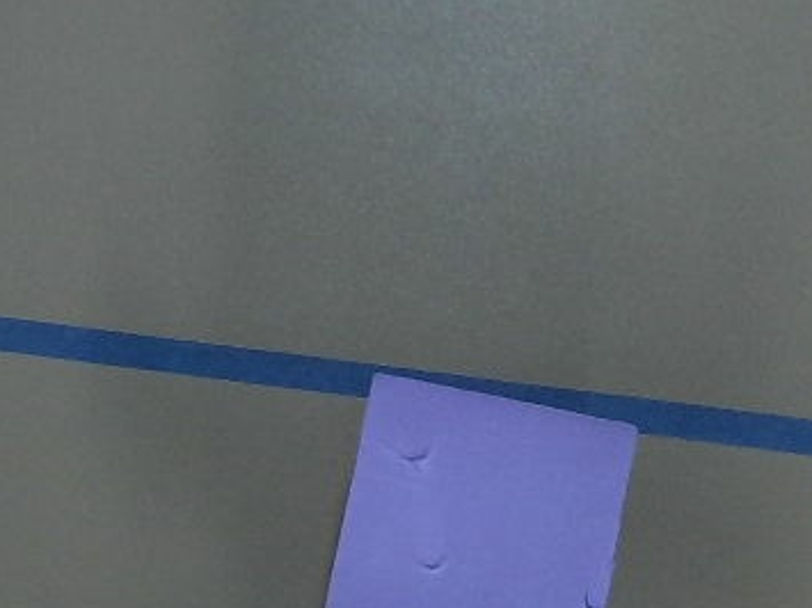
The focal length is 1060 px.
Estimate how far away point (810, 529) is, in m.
0.290
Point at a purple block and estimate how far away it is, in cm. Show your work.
Pixel: (486, 508)
Edges: (349, 502), (613, 557)
Size in the image = sqrt((613 - 349)^2 + (557 - 502)^2) = 270 px
Actual size ≈ 6.0 cm
Depth = focal length * actual size / size in the image = 1060 * 6.0 / 270 = 23.6 cm
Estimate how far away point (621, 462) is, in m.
0.235
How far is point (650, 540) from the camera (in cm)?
29.2
